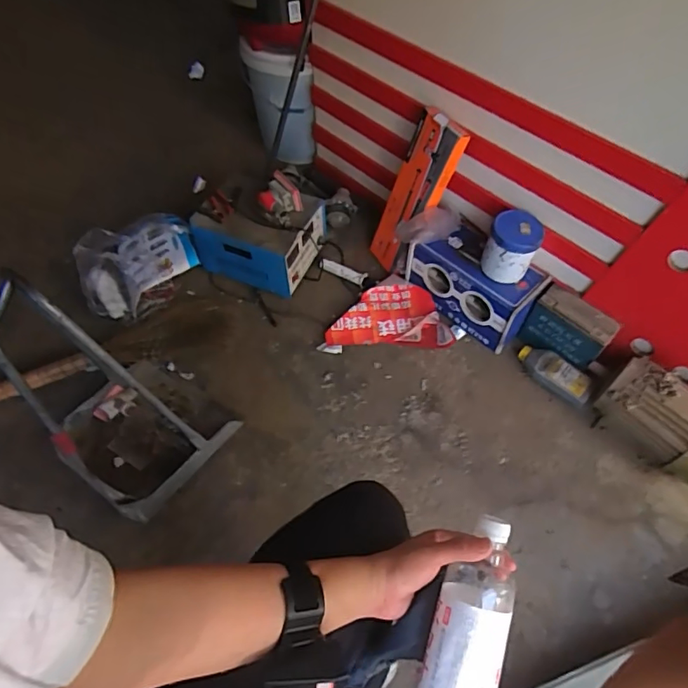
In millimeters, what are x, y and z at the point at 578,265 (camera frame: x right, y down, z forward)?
(547, -183, 1156)

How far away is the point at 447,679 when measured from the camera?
0.445 metres

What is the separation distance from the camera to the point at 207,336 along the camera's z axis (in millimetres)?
1222

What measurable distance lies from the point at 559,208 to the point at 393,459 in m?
0.674

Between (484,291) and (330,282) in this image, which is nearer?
(484,291)

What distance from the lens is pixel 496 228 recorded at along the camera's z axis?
110.9 centimetres

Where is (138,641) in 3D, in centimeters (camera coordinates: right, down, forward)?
(-14.8, 21.3, 36.7)

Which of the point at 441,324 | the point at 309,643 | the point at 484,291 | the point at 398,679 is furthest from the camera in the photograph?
the point at 441,324

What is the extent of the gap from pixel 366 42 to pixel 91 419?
3.647 ft

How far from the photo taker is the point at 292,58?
1.419 metres

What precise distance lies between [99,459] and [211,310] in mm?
433

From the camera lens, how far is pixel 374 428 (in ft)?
3.907

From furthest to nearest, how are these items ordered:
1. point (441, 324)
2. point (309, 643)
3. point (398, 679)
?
point (441, 324), point (398, 679), point (309, 643)

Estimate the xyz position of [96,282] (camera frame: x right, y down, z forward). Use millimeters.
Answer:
(-658, -163, 1351)

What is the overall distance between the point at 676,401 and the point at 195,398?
1071 millimetres

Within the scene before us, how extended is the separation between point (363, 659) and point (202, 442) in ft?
2.103

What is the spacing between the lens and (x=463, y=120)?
1.129 metres

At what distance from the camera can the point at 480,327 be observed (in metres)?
1.296

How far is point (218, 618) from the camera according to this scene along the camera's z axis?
0.397 metres

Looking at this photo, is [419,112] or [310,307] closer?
[419,112]

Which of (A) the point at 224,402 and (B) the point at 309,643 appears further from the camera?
(A) the point at 224,402

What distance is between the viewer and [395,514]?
1.933 ft

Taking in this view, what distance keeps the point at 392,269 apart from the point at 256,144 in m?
0.776
